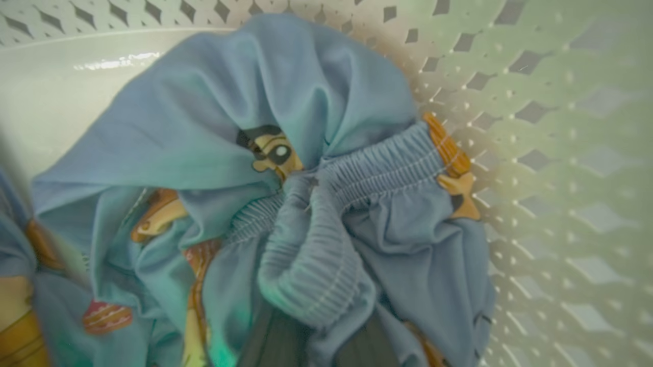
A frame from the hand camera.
**Question:** Find the depth of the surface at [503, 315].
**Answer:** About 13.3 cm from the camera.

**Question:** Camera distance of the surface at [484, 131]?
**Answer:** It's 11.9 cm away.

**Question:** Let me know the depth of the surface at [467, 109].
**Answer:** 11.8 cm from the camera.

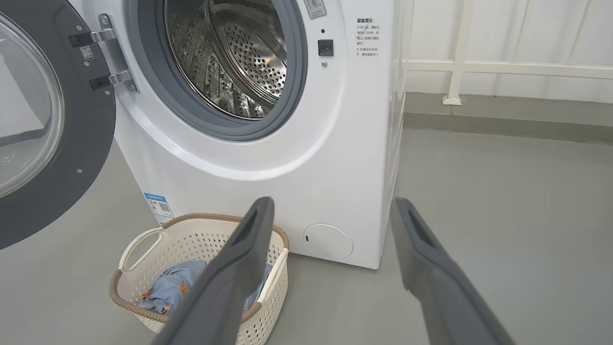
**Question:** Find the depth of the surface at [506, 267].
**Answer:** About 58.7 cm from the camera.

**Question:** Camera distance of the surface at [432, 57]?
**Answer:** It's 107.6 cm away.

**Question:** Let me know the depth of the surface at [324, 205].
**Answer:** 53.7 cm from the camera.

